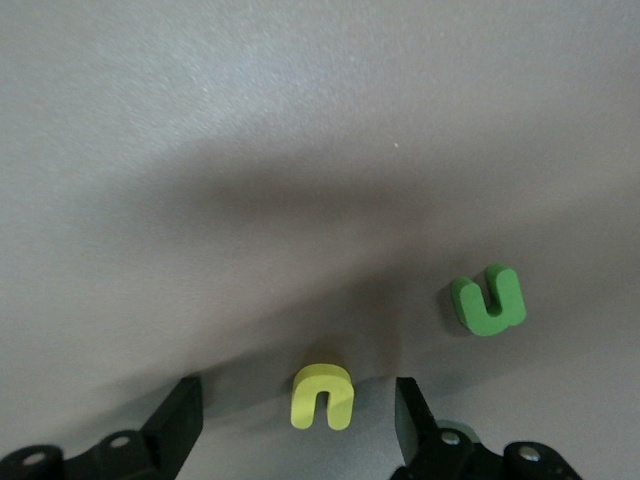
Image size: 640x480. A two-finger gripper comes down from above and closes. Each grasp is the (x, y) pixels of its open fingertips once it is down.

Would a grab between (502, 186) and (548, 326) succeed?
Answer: No

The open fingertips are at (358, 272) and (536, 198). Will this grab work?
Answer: No

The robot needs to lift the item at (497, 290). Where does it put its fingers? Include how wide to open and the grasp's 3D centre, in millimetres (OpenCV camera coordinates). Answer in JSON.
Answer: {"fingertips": [[430, 323], [541, 277]], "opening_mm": 47, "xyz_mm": [63, 22, 149]}

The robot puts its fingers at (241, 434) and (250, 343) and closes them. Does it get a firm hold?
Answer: No

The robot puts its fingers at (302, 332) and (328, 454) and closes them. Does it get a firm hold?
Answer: Yes

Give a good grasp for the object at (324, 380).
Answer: [[262, 394], [378, 393]]

